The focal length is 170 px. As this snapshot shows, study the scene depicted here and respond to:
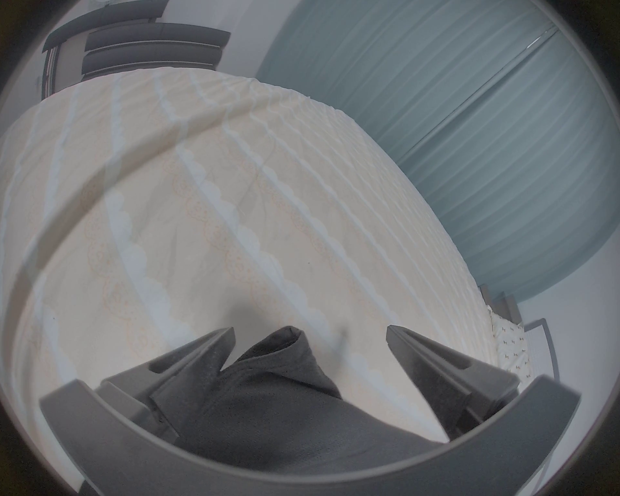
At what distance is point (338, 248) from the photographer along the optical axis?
0.601ft

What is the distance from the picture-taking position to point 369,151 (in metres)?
0.567

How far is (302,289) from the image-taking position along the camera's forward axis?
13.3 cm

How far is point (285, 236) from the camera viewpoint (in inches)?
5.91

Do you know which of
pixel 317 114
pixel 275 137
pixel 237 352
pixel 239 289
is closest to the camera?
pixel 237 352

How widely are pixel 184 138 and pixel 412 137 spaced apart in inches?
50.84

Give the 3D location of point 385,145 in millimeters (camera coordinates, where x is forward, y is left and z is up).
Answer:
(1030, -537, 730)

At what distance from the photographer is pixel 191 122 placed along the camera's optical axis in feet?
0.450

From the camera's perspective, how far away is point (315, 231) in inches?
6.88

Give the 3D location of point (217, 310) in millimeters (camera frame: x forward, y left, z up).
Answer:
(92, 57, -38)

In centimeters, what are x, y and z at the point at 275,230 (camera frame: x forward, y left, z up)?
(14.7, 3.1, 1.5)

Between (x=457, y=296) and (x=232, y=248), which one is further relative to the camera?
(x=457, y=296)

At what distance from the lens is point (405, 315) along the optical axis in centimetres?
19.6

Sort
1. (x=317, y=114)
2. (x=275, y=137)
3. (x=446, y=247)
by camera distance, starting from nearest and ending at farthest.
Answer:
(x=275, y=137) → (x=317, y=114) → (x=446, y=247)

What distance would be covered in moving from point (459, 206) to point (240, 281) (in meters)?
1.409

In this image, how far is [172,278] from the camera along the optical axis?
0.085m

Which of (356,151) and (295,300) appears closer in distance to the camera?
(295,300)

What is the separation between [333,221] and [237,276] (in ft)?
0.432

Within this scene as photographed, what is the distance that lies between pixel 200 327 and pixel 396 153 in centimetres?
135.3

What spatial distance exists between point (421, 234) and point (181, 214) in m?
0.507

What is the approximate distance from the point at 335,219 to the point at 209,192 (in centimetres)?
14.2

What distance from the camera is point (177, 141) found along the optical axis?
0.128 m

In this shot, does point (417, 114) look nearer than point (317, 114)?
No
